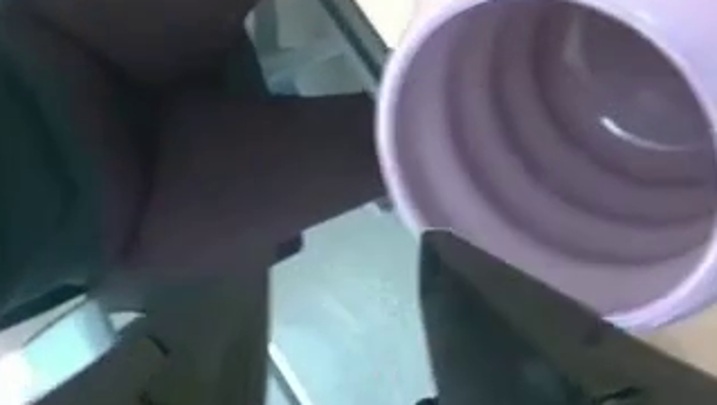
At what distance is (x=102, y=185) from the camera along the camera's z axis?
2.181 feet

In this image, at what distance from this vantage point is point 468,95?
0.176 meters

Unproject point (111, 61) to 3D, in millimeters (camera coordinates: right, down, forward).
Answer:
(-251, -142, 709)

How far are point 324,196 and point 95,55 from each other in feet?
0.890

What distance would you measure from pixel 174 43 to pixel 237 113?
0.096 m

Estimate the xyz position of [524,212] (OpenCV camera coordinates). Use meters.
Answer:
(0.038, 0.002, 0.177)

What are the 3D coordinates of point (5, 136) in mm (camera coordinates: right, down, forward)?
(-325, -60, 637)

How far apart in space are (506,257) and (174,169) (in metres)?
0.566

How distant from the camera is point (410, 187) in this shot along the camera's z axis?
6.83 inches

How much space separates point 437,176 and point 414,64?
0.029 m

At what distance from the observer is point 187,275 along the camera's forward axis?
725 mm

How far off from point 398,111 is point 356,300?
147.1 centimetres

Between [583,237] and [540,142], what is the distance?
0.091ft

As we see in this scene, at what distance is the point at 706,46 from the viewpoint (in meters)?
0.129

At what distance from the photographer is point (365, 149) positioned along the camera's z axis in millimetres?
700

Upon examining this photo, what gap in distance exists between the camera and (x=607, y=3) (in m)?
0.131

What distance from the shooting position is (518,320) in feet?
0.257

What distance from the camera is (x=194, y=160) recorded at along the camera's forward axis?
69.1cm
